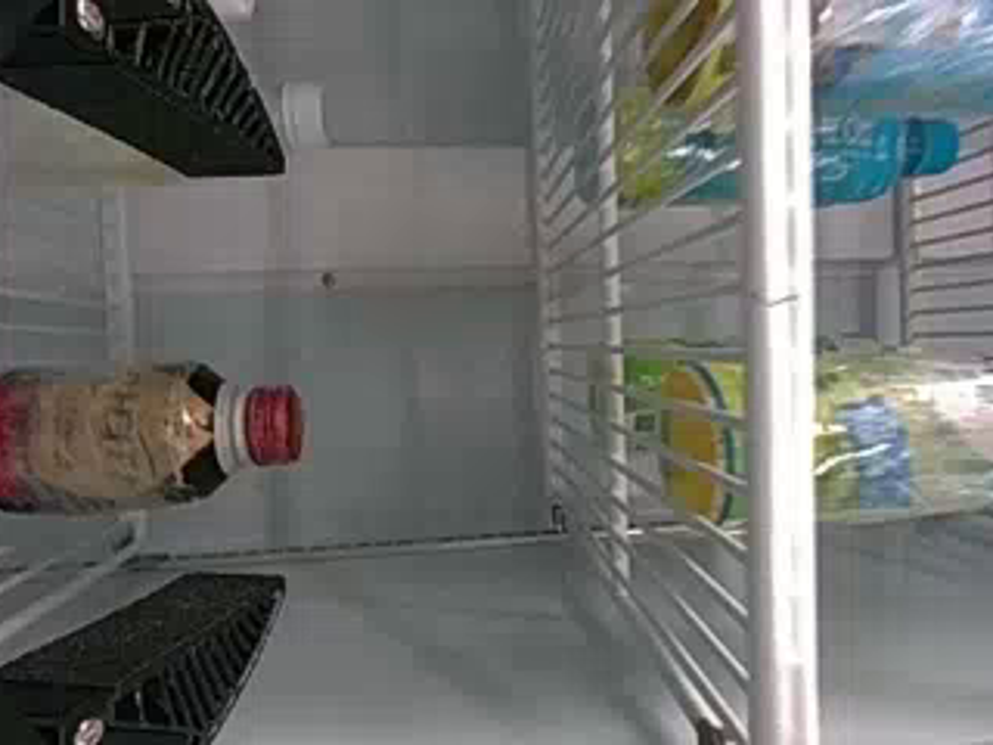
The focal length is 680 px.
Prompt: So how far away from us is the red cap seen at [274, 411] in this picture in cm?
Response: Close to 30.5 cm.

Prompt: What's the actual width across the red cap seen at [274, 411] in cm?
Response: Somewhere near 2.5 cm.

